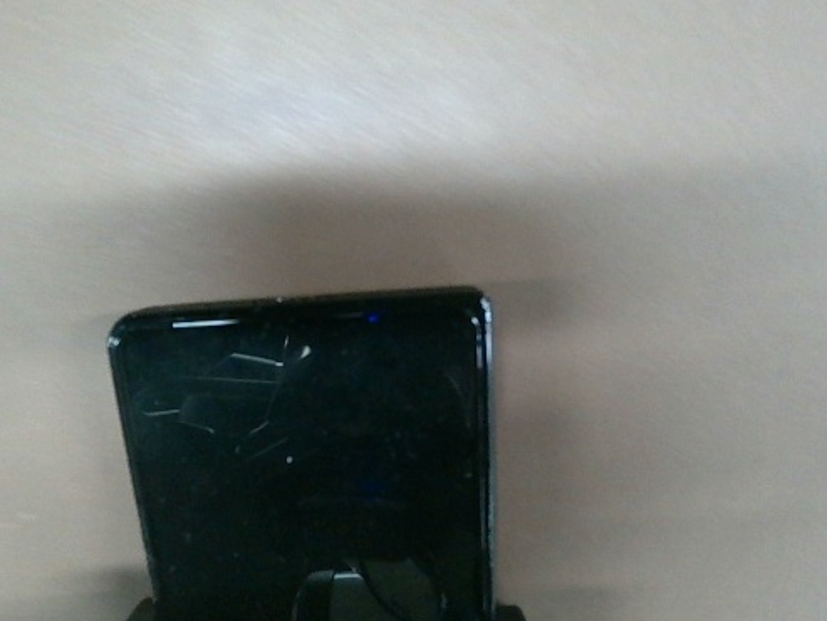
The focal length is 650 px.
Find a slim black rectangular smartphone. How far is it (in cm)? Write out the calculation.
Pixel: (311, 432)
Edges: (145, 543), (492, 539)
Apparent size = sqrt((492 - 145)^2 + (543 - 539)^2) = 347 px
True size ≈ 6.9 cm
Depth = focal length * true size / apparent size = 650 * 6.9 / 347 = 12.9 cm
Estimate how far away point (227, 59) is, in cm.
11.8
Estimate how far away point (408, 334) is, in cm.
11.5
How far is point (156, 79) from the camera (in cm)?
11.9
